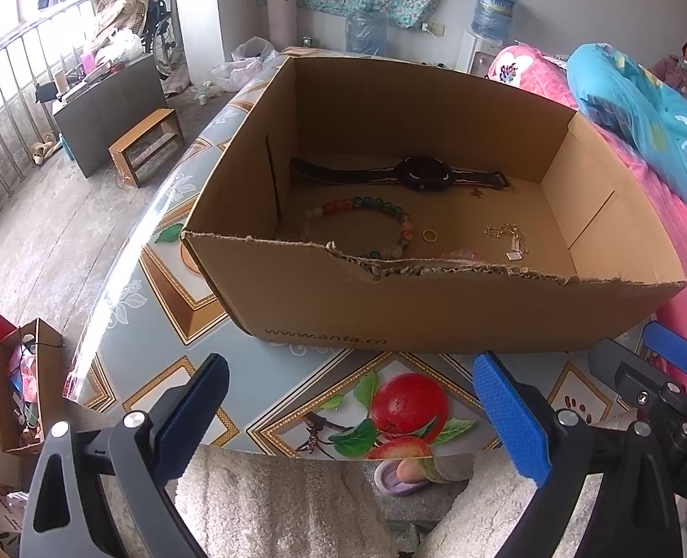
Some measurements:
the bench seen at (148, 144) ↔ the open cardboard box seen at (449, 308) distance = 57.8 inches.
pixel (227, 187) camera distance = 5.7 inches.
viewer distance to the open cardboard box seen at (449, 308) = 5.4 inches.
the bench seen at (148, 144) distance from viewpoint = 42.6 inches.
